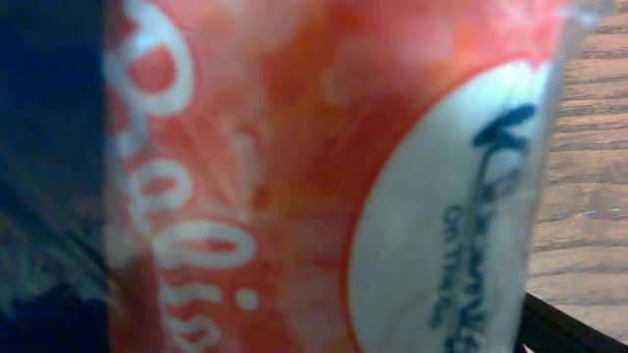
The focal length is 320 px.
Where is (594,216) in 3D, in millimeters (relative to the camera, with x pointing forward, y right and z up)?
(106, 94, -13)

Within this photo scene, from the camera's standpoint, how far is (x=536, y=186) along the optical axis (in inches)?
3.98

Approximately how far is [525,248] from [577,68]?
0.190 ft

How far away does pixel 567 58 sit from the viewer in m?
0.092

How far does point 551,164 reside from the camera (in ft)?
0.328

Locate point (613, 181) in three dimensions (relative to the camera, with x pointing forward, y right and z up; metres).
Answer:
(0.103, 0.097, -0.002)

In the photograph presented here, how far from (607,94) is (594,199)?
0.034 metres

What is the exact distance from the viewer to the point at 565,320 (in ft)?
0.208

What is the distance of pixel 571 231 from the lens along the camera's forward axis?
0.107 metres

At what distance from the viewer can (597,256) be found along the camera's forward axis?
0.111m

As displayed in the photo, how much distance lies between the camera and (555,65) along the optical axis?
0.092 m

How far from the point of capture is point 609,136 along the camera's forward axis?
9.9 cm

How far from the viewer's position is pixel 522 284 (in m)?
0.109

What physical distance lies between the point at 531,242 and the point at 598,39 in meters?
0.064

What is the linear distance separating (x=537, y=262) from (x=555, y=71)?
0.063 meters

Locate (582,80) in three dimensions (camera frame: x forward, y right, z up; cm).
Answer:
(9.4, 7.9, 2.9)
